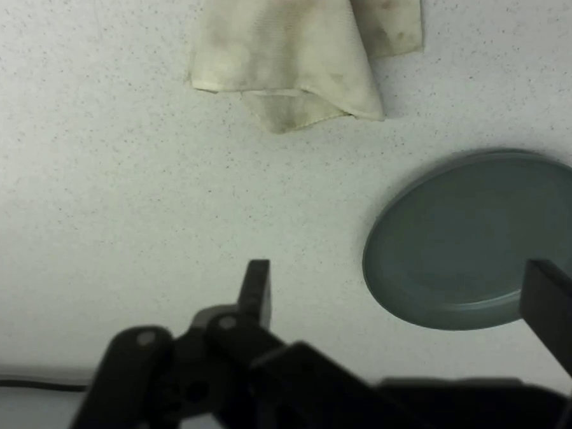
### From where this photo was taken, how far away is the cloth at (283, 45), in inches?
about 13.3 in

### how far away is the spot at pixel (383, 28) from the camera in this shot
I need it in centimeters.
about 38.0 cm

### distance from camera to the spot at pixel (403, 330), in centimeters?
about 64.4 cm

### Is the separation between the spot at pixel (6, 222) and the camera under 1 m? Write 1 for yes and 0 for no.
1

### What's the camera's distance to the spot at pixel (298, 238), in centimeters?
about 53.6 cm

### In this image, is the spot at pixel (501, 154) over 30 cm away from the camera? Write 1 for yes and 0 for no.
1

